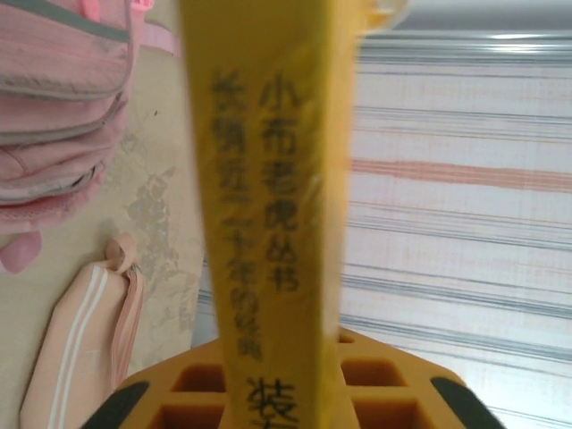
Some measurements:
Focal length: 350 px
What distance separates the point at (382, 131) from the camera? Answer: 27.0 inches from the camera.
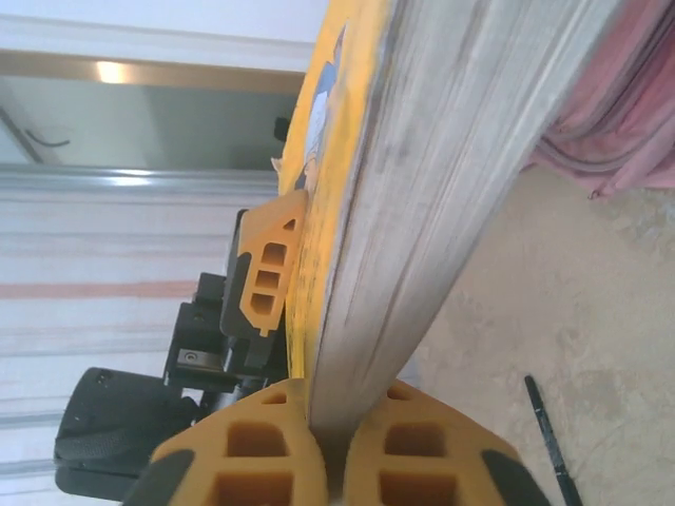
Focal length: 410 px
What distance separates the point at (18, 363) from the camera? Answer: 26.0 inches from the camera.
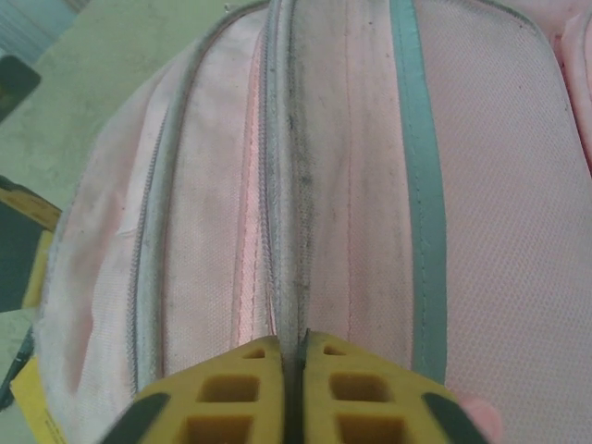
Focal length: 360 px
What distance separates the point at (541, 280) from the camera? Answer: 5.2 inches from the camera.
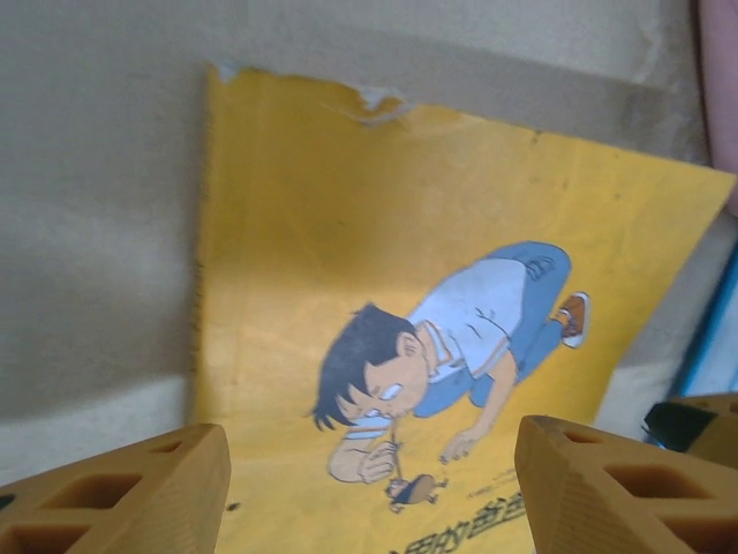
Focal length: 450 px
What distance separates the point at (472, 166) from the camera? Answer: 4.3 inches from the camera.
